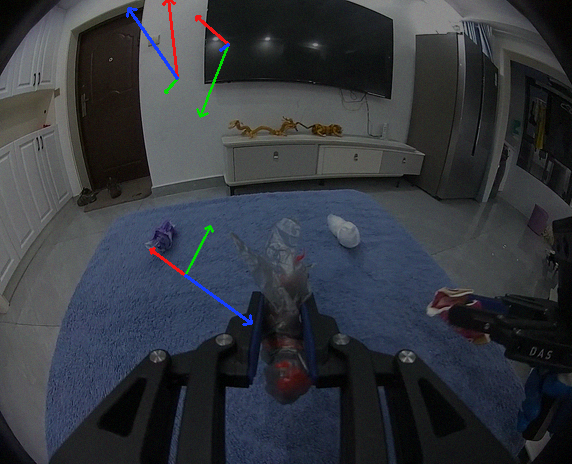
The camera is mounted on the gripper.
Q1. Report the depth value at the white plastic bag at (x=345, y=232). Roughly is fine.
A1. The white plastic bag at (x=345, y=232) sits about 32 centimetres away.

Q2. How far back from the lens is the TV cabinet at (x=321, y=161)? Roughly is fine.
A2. The depth is 150 centimetres.

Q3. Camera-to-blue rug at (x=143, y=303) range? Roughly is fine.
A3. It's 23 centimetres away.

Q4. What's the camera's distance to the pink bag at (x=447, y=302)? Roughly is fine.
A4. That's 14 centimetres.

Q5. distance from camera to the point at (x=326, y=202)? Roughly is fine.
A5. Close to 45 centimetres.

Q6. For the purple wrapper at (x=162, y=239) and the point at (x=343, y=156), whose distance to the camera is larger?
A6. The point at (x=343, y=156) is more distant.

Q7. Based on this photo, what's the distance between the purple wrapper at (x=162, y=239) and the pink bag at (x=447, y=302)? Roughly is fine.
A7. Roughly 36 centimetres in a straight line.

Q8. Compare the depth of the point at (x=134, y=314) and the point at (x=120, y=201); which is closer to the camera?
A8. That would be the point at (x=134, y=314).

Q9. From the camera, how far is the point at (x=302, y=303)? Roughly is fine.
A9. It's roughly 11 centimetres from the lens.

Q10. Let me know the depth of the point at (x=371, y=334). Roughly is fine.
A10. Maybe 21 centimetres.

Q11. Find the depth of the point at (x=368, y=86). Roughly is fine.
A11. Depth: 141 centimetres.

